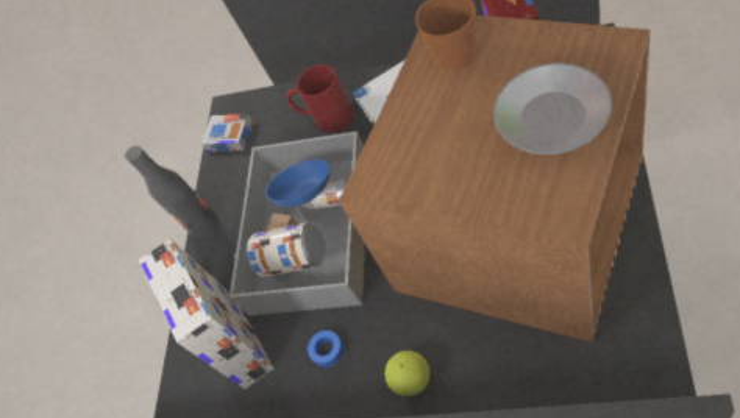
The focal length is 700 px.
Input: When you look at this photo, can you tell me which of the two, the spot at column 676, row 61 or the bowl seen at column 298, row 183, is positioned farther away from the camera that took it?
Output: The spot at column 676, row 61, it's more distant.
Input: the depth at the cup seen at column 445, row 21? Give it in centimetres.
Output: Estimated at 96.8 cm.
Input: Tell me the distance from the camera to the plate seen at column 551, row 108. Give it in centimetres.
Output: Estimated at 88.1 cm.
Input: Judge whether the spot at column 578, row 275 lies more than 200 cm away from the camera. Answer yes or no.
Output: no
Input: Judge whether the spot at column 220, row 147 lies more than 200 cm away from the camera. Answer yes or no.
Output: no
